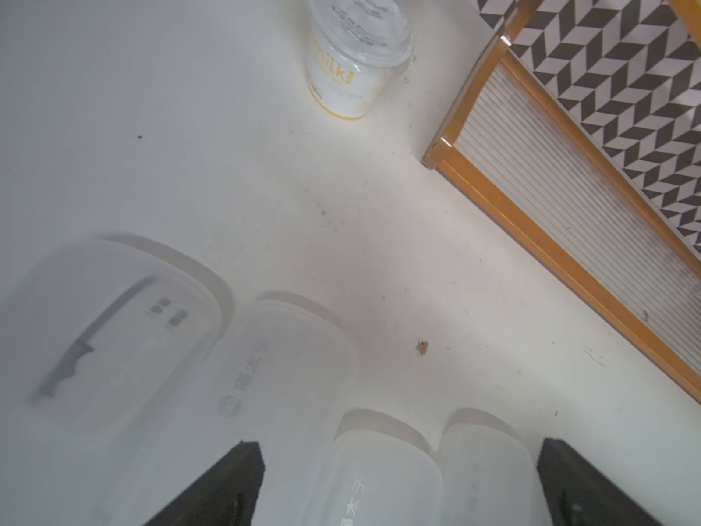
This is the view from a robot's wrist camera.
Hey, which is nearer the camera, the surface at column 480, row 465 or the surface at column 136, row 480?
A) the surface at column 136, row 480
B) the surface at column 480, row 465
A
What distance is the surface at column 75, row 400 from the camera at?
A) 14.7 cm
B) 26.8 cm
A
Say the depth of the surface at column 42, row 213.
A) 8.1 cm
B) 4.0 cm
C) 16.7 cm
C
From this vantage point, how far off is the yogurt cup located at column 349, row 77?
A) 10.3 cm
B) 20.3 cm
B
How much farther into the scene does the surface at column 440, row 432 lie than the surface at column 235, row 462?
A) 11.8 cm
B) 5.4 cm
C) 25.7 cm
A
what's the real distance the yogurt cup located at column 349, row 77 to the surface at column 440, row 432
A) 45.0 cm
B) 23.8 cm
B
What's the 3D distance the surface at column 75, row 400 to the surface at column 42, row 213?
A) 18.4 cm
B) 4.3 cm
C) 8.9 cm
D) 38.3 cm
C
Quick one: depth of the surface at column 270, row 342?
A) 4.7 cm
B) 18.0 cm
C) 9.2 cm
B
